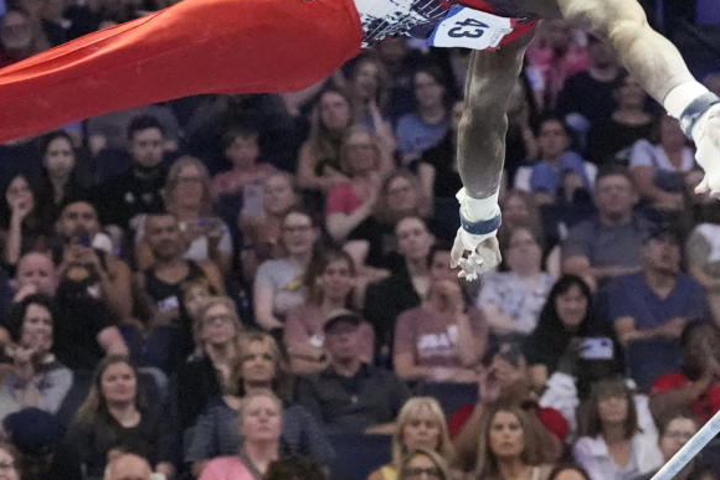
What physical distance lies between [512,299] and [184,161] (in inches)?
62.8

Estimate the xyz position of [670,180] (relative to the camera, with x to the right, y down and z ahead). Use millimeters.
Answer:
(1544, -296, 17730)

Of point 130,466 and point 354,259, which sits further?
point 354,259

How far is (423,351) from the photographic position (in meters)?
15.1

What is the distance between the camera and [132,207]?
16.2 m

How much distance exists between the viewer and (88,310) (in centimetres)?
1481

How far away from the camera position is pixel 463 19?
845cm

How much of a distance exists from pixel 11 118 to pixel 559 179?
984cm

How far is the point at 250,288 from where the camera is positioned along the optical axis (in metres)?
15.9

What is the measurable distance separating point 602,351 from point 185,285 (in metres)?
1.78

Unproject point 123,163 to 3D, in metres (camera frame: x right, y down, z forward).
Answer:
(-1.12, -0.36, 16.87)

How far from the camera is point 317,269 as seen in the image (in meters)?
15.3

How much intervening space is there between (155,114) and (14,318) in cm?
347

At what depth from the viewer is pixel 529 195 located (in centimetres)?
1640

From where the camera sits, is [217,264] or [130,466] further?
[217,264]

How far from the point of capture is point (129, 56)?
802 cm

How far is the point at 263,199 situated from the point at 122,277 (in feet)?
4.40

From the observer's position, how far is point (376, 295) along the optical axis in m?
15.5

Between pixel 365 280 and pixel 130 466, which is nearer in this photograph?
pixel 130 466

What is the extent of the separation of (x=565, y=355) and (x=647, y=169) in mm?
2650

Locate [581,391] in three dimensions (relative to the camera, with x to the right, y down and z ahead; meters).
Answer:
(0.91, 0.62, 14.72)
